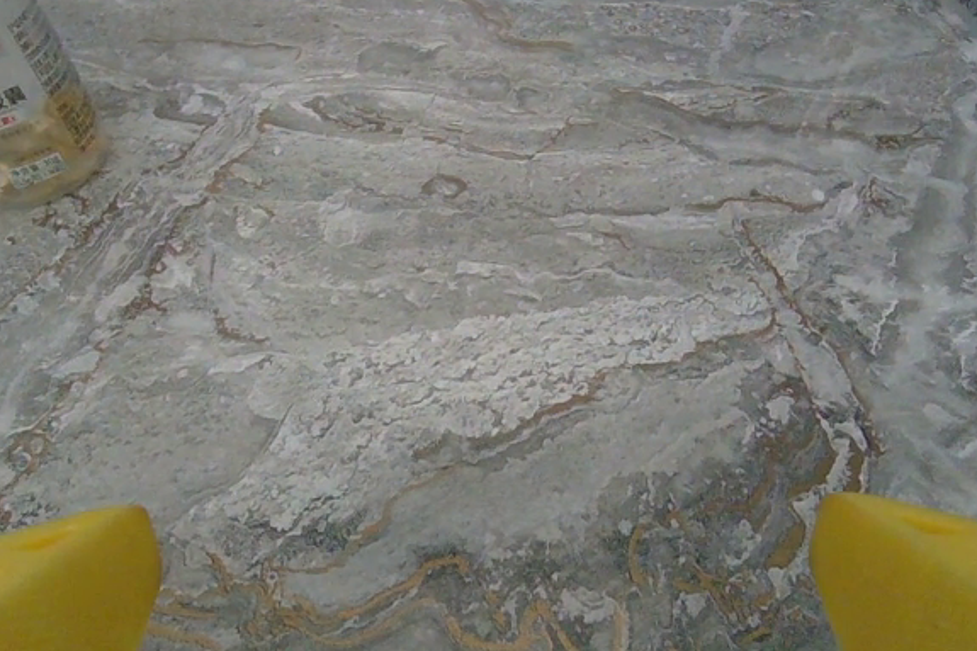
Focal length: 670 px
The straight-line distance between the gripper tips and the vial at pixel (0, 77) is 184 mm.
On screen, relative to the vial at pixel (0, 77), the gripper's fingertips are lower.
